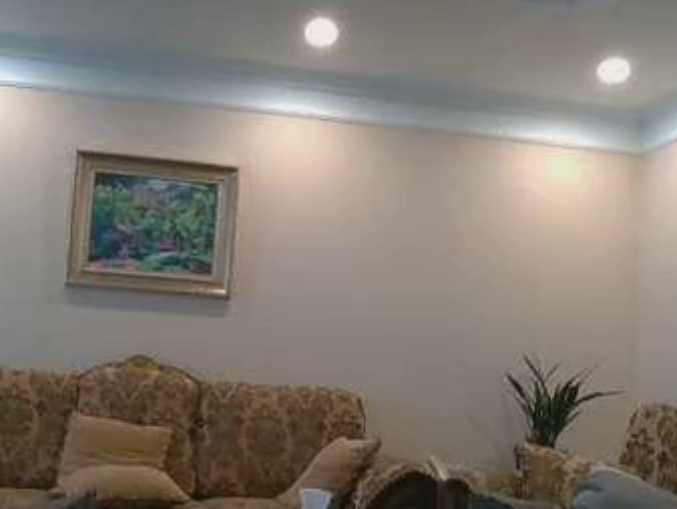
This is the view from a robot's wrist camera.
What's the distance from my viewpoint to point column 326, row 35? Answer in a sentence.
The distance between the lens and point column 326, row 35 is 12.3 feet.
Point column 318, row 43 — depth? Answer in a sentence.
From the viewpoint of this photo, point column 318, row 43 is 12.6 feet away.
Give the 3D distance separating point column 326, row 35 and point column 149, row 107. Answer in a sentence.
The distance from point column 326, row 35 to point column 149, row 107 is 3.1 feet.
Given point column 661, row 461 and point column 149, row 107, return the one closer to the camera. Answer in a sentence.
Weighing point column 661, row 461 against point column 149, row 107 for camera distance, the nearer is point column 661, row 461.
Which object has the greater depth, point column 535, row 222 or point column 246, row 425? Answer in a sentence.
Of the two, point column 535, row 222 and point column 246, row 425, the farther is point column 535, row 222.
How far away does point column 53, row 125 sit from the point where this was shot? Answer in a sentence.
Along the camera's viewing axis, point column 53, row 125 is 12.4 feet out.
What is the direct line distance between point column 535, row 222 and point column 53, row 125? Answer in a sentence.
Measured point to point, point column 535, row 222 and point column 53, row 125 are 8.3 feet apart.
